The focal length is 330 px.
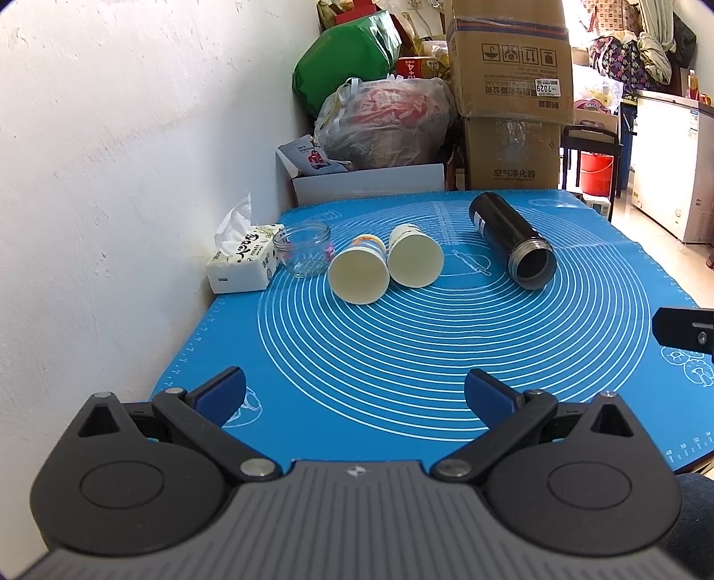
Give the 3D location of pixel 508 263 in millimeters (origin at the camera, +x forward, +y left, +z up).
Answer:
(349, -170, 32)

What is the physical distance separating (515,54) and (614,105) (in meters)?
0.40

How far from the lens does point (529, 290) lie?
358mm

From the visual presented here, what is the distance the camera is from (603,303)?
0.31m

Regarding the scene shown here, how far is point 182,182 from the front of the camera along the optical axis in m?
0.40

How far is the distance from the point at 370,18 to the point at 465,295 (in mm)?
850

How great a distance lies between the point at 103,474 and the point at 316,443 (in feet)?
0.68

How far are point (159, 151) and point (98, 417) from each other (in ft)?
1.28

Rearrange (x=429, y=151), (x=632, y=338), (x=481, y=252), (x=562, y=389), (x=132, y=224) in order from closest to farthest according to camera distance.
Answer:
(x=562, y=389)
(x=632, y=338)
(x=132, y=224)
(x=481, y=252)
(x=429, y=151)

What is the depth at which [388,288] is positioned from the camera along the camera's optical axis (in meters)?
0.41

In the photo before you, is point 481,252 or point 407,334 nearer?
point 407,334

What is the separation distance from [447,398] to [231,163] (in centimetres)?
50.6

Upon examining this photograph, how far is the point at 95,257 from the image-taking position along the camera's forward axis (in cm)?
25.8

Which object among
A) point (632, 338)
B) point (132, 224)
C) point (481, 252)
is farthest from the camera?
point (481, 252)

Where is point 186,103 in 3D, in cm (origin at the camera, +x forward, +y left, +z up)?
(38.4, 25.3, 27.6)

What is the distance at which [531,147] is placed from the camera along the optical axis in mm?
657

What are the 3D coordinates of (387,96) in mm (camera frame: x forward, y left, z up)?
(696, -68, 466)

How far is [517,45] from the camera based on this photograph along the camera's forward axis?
0.47 meters

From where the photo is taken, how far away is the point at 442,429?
23.1 centimetres

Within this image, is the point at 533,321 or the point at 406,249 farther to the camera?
the point at 406,249

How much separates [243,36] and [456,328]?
69.1cm

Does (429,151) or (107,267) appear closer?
(107,267)

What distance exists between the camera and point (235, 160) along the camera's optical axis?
536mm
